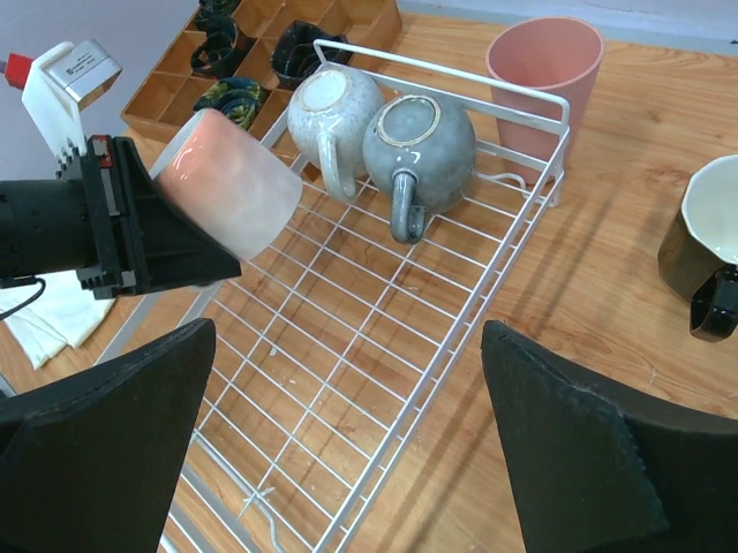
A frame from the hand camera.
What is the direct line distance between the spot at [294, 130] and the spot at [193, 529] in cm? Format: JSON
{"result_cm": 33.6}
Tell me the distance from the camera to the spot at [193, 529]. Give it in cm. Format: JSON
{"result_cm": 31.4}
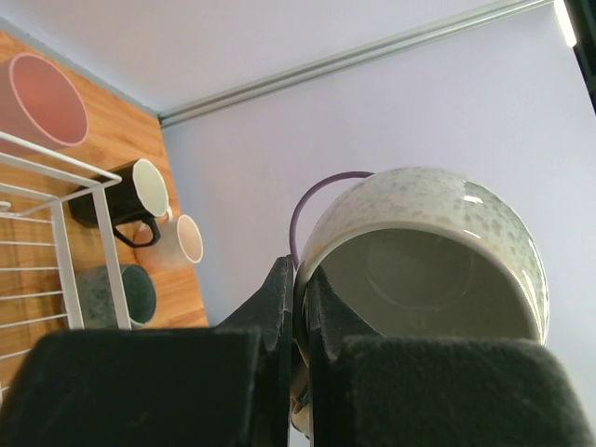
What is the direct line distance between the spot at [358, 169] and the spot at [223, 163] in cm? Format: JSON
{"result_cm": 32.8}
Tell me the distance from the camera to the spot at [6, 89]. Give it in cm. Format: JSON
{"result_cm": 29.8}
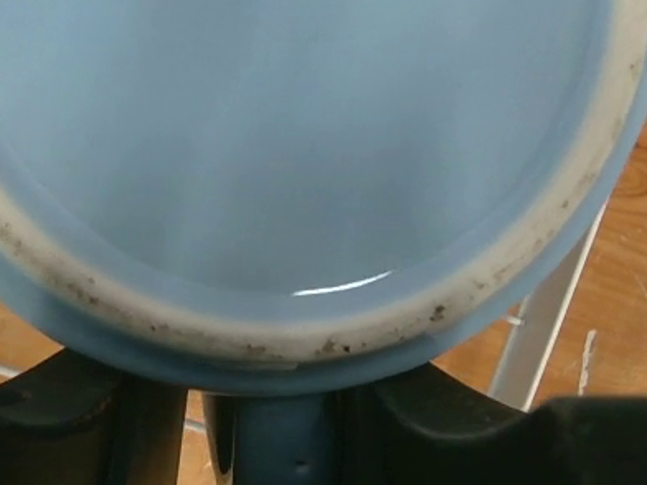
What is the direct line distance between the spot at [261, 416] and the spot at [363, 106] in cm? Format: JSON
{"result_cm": 4.4}
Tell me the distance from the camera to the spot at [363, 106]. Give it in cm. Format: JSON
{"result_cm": 8.0}
